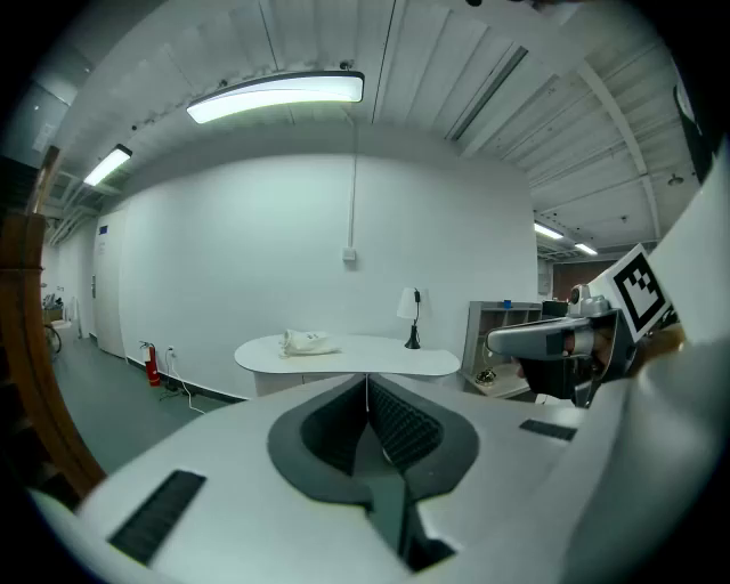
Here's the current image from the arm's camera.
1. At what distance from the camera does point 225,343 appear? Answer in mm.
1154mm
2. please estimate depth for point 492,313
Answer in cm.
127.5cm
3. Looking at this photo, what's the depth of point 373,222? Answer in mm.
1235mm
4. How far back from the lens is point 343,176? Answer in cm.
120.4cm
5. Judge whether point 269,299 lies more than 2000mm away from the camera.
no
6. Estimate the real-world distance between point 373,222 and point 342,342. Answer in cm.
88.2cm
